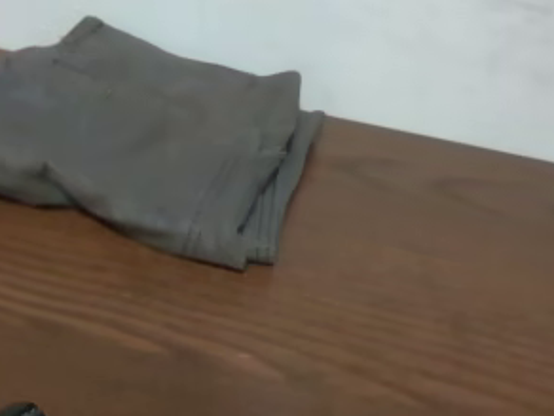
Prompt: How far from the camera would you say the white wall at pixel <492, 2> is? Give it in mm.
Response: It's about 513 millimeters away.

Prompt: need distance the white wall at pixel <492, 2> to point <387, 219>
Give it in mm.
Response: About 218 millimeters, straight-line.

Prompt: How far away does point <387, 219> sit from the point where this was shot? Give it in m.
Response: Its depth is about 0.458 meters.

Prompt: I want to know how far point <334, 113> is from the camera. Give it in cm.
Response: That's 59.7 centimeters.

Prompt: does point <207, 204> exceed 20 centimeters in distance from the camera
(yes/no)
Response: yes

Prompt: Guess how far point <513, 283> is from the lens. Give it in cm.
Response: Roughly 40.7 centimeters.

